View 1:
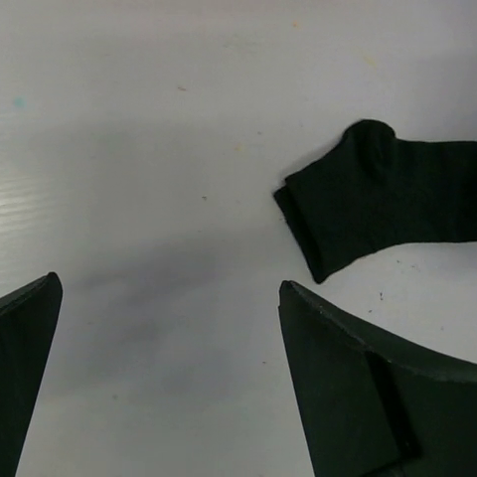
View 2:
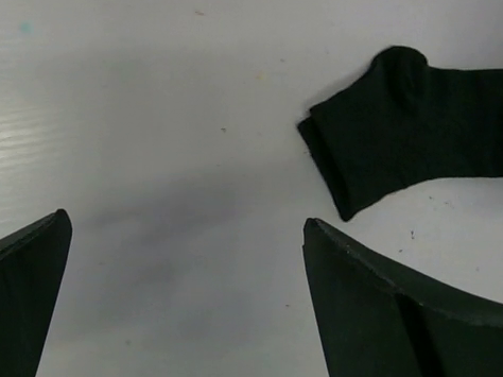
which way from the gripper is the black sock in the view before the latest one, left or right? right
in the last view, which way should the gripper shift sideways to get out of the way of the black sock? left
